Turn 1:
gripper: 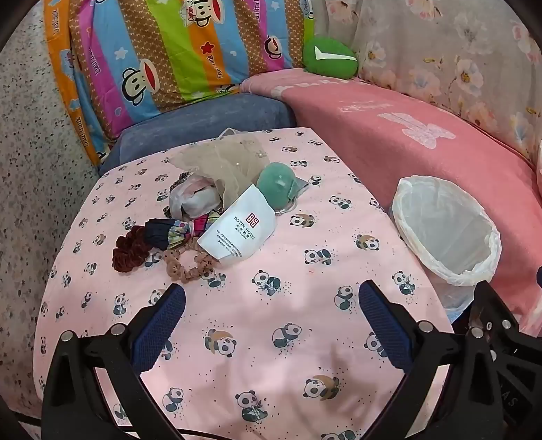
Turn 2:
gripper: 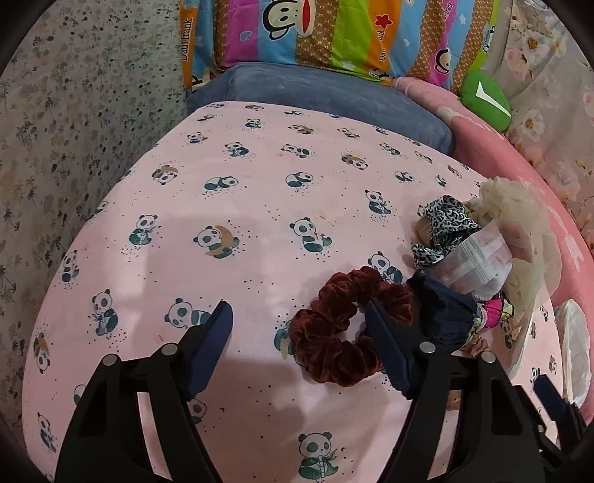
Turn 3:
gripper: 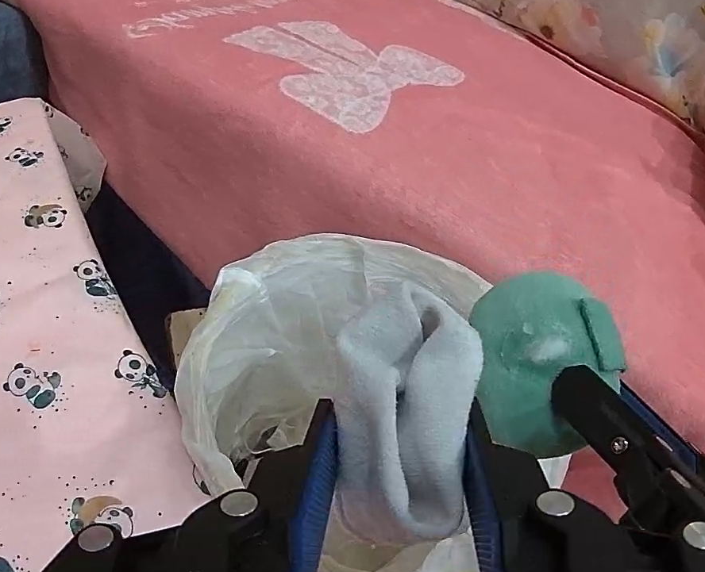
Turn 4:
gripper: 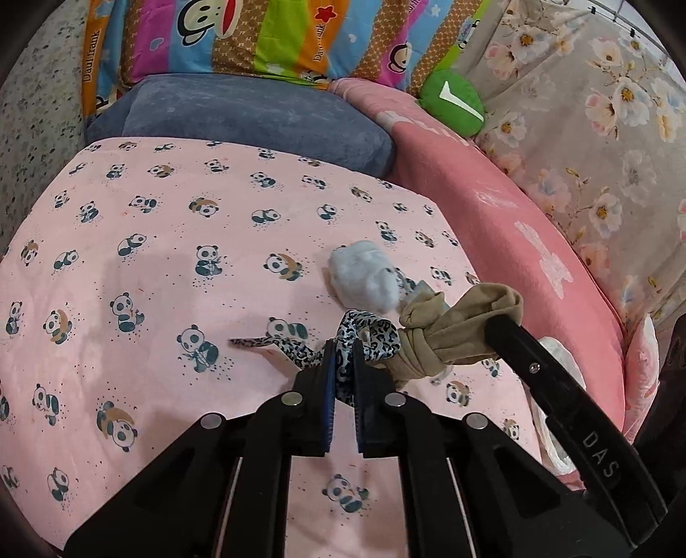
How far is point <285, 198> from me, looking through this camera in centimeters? Looks like 30.6cm.
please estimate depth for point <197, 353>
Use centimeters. The camera is 16.8cm from point <197, 353>.
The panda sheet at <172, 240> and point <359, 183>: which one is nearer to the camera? The closer one is the panda sheet at <172, 240>.
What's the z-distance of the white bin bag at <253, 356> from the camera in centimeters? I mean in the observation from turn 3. 34.2cm, roughly.
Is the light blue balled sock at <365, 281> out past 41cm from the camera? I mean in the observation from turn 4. no
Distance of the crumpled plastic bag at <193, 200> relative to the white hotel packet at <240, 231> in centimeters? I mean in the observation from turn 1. Just about 8.6cm.
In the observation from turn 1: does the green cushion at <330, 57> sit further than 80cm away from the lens yes
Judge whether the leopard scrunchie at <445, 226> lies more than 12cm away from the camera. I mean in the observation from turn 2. yes
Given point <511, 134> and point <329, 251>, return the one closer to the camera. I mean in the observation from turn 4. Point <329, 251>, I think.
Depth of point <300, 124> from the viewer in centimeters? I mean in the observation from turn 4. Somewhere near 53.0cm.
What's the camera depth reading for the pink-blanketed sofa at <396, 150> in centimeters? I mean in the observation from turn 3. Depth: 42.1cm.
